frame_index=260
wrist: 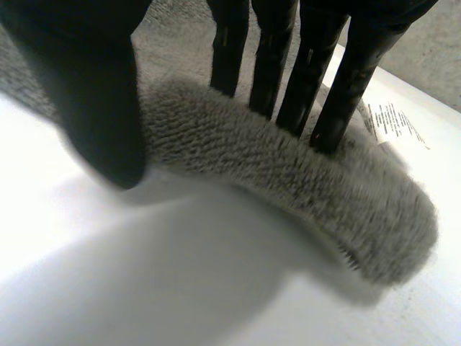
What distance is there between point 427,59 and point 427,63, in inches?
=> Straight line: 0.3 inches.
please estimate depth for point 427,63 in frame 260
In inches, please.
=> Roughly 21.4 inches from the viewpoint.
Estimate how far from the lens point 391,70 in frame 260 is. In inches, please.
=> Roughly 23.0 inches from the viewpoint.
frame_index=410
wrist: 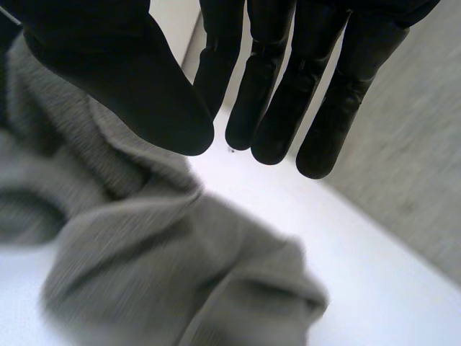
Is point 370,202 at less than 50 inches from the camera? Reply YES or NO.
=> YES
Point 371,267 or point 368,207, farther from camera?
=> It would be point 368,207.
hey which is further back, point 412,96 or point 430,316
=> Point 412,96, by depth.
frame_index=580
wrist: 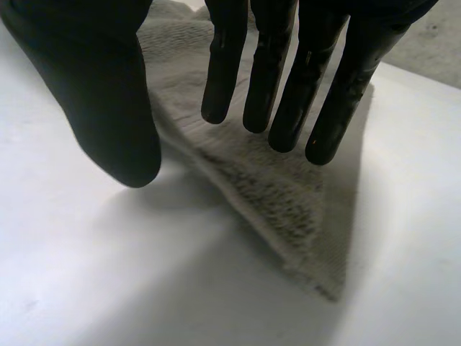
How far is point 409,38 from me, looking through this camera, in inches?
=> The depth is 20.4 inches.
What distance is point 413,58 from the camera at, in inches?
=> Its depth is about 20.6 inches.
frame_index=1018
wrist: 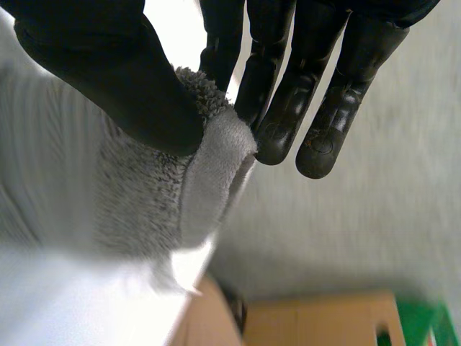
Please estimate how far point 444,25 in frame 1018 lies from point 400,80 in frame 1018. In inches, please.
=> I'd say 4.2 inches.
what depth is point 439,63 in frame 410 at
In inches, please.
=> 20.7 inches, roughly.
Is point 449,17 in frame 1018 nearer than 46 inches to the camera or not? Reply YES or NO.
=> YES
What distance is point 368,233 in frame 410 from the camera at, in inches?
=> Roughly 23.2 inches.
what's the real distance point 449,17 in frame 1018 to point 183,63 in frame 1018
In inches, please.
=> That's roughly 18.3 inches.
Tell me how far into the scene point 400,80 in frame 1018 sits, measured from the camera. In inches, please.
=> That's 21.5 inches.
